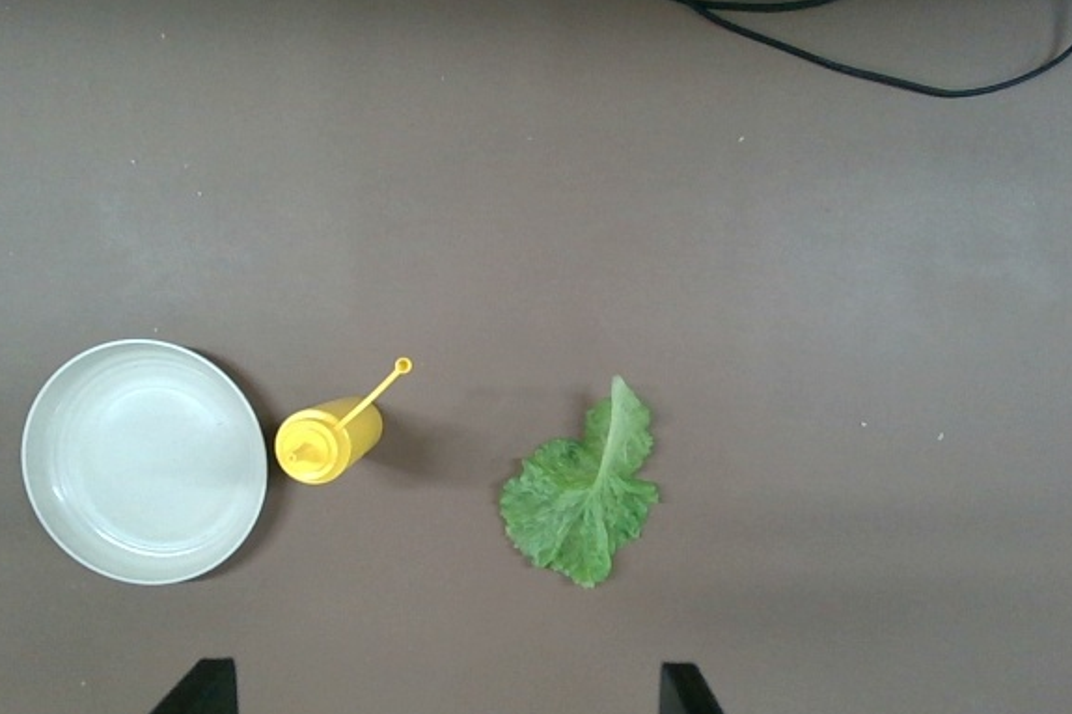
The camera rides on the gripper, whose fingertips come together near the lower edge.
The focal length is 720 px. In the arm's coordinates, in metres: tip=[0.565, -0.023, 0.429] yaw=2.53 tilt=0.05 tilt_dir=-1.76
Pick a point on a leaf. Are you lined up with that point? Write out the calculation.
Leaf: pixel (575, 506)
Spot straight below the gripper: (494, 451)
Error right in the picture ≈ 0.064 m
Error up in the picture ≈ -0.043 m
Picture right, in the arm's axes = (cos(yaw), sin(yaw)) = (cos(2.53), sin(2.53)) = (-0.819, 0.574)
Picture up, in the arm's axes = (-sin(yaw), cos(yaw)) = (-0.574, -0.819)
Move = error right × picture right + error up × picture up = 0.064 × (-0.819, 0.574) + (-0.043) × (-0.574, -0.819) = (-0.028, 0.072) m
New position = tip + move = (0.565, -0.023) + (-0.028, 0.072) = (0.537, 0.049) m
Distance to move = √((-0.028)² + 0.072²) = 0.077 m
Lined up (within 0.02 m)? 0.077 ≥ 0.02, so no
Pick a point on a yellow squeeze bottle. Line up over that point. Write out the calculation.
Yellow squeeze bottle: pixel (321, 440)
Spot straight below the gripper: (494, 451)
Error right in the picture ≈ -0.102 m
Error up in the picture ≈ 0.026 m
Picture right, in the arm's axes = (cos(yaw), sin(yaw)) = (cos(2.53), sin(2.53)) = (-0.819, 0.574)
Picture up, in the arm's axes = (-sin(yaw), cos(yaw)) = (-0.574, -0.819)
Move = error right × picture right + error up × picture up = -0.102 × (-0.819, 0.574) + 0.026 × (-0.574, -0.819) = (0.069, -0.080) m
New position = tip + move = (0.565, -0.023) + (0.069, -0.080) = (0.634, -0.103) m
Distance to move = √(0.069² + (-0.080)²) = 0.106 m
Already lined up (within 0.02 m)? 0.106 ≥ 0.02, so no
